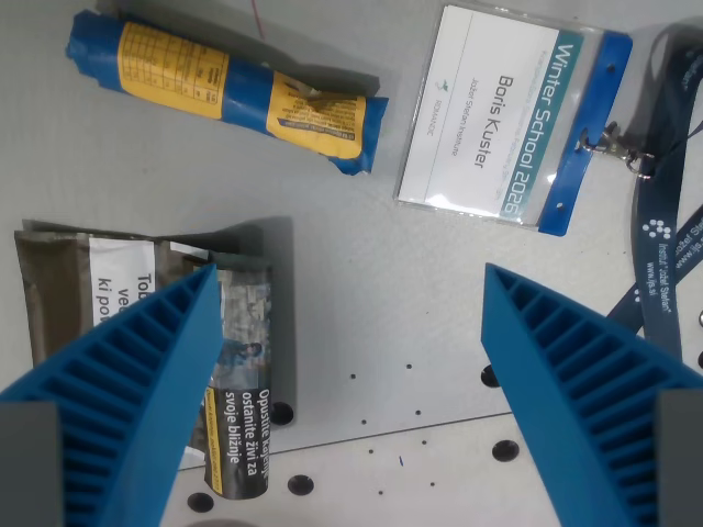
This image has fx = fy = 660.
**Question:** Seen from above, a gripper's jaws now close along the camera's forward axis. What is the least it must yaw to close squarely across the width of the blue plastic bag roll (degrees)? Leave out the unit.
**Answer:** 17

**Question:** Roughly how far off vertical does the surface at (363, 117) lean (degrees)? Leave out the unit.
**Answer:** 58

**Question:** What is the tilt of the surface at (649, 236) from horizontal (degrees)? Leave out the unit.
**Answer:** 22

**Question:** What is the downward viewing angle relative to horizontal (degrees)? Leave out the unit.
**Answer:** 66

